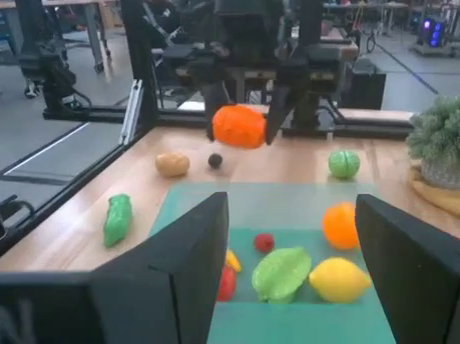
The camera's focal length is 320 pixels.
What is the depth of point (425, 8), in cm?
468.6
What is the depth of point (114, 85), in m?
3.685
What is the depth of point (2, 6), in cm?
318.9
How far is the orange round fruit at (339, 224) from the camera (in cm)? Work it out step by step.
Physical span ~ 5.4 cm
Edge pixels: (337, 203), (342, 249)
Span in the image = sqrt((342 - 337)**2 + (249 - 203)**2) = 46 px
Distance from the camera = focal length * physical span / span in the image = 320 * 5.4 / 46 = 37.6 cm
